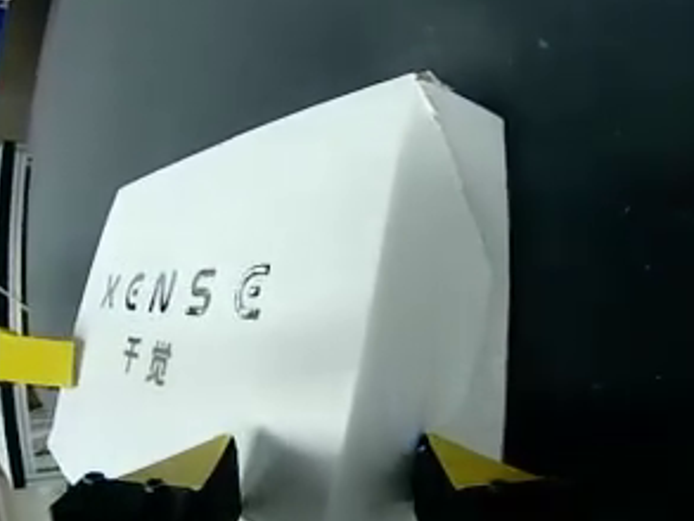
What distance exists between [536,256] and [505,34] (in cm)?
7.0

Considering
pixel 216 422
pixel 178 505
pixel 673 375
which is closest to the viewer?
pixel 178 505

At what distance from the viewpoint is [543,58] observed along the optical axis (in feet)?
0.429

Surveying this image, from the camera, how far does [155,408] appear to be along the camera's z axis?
6.02 inches

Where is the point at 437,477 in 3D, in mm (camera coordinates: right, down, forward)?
(18, 44, 93)

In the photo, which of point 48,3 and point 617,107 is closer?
point 617,107

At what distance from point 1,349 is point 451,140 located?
0.662ft

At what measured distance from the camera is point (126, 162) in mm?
340

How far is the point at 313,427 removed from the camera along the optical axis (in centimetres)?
10.6

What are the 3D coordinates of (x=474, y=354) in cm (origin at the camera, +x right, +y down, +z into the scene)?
(3.2, 2.3, 12.0)

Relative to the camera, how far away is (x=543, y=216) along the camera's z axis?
0.429ft

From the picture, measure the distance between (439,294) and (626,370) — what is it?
5.4 cm

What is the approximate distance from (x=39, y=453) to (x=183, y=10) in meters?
1.271

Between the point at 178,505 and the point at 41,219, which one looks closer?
the point at 178,505

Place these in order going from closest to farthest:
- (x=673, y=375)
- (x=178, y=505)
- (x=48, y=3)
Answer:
(x=178, y=505) < (x=673, y=375) < (x=48, y=3)

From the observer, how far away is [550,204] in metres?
0.129

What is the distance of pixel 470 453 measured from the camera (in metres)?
0.096

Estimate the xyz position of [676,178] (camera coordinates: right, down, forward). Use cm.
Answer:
(8.3, -2.1, 10.4)

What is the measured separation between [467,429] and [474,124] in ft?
0.261

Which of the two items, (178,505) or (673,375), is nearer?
(178,505)

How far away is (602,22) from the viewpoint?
11.7cm

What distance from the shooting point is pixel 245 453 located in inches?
4.62

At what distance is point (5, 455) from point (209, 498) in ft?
4.638
